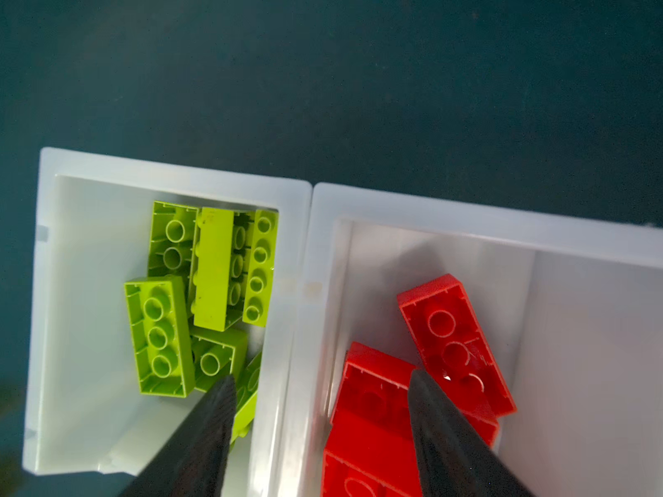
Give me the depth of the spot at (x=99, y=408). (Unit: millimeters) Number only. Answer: 152
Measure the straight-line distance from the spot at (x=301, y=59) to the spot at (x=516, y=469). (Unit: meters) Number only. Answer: 0.241
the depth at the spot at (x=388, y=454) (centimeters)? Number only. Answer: 12.8
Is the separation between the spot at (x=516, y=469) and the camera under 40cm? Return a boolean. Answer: true
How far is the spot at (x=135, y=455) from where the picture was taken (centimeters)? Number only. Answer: 17.0
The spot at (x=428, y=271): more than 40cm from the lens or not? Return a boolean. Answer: false
